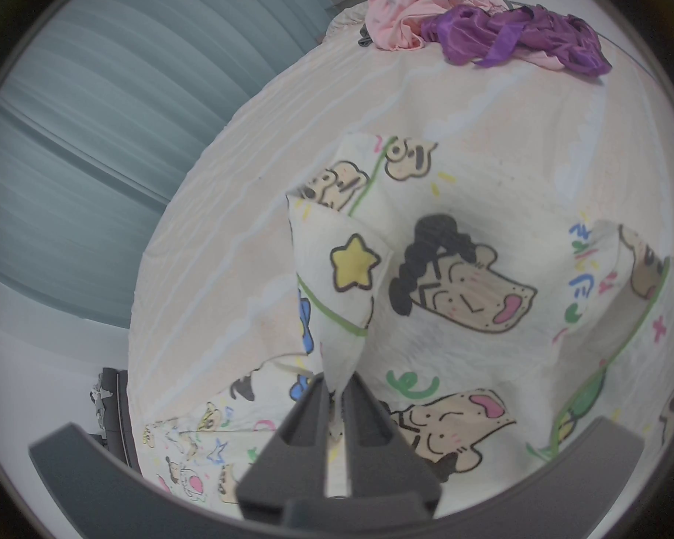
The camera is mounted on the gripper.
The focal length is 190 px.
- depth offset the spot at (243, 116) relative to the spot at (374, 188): 0.379 m
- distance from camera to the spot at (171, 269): 0.293 m
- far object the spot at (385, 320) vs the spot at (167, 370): the spot at (167, 370)
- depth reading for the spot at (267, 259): 0.139 m
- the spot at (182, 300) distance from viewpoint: 0.214 m
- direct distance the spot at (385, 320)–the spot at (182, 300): 0.270 m
